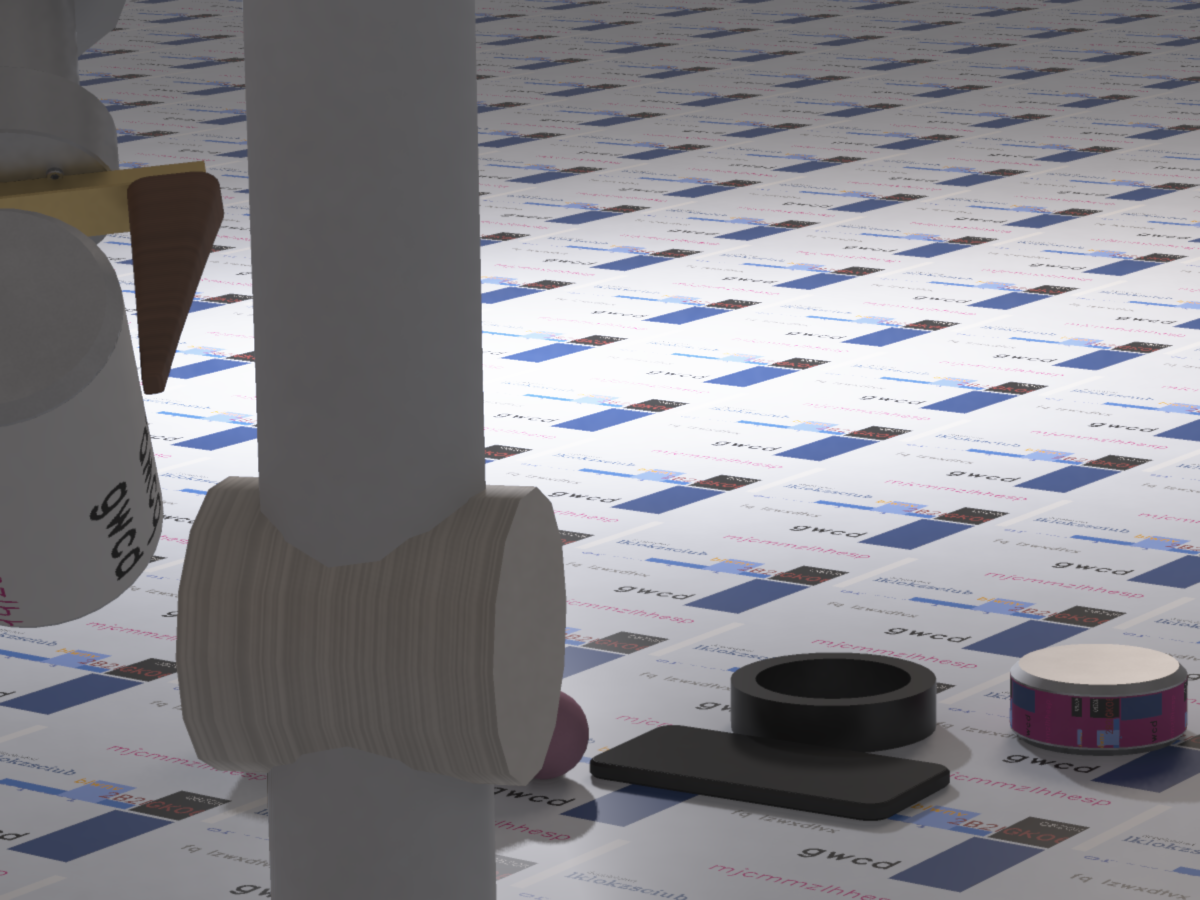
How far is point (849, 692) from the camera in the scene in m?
2.11

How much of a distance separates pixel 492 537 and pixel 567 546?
938 millimetres

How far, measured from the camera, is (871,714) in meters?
2.02

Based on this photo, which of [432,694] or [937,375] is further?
[937,375]

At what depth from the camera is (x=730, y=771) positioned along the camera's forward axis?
1.97m

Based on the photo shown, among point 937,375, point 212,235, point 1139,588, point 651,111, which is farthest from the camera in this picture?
point 651,111

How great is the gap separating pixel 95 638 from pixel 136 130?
2087 mm

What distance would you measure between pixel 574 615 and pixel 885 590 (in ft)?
0.58

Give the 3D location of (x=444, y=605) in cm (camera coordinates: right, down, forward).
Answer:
(-5.5, 5.5, 151.2)

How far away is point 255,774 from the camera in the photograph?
2.01 m

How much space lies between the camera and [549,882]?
1.84 meters

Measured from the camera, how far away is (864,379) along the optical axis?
294.0cm

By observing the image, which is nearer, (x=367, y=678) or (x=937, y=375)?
(x=367, y=678)

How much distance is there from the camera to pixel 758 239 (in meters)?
3.55

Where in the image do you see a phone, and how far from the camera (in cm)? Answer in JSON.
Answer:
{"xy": [771, 772], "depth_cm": 196.6}

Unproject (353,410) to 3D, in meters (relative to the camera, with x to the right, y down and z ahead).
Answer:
(-0.088, -0.014, 1.514)

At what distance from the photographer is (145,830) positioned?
1.92 metres

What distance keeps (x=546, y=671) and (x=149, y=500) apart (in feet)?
1.27
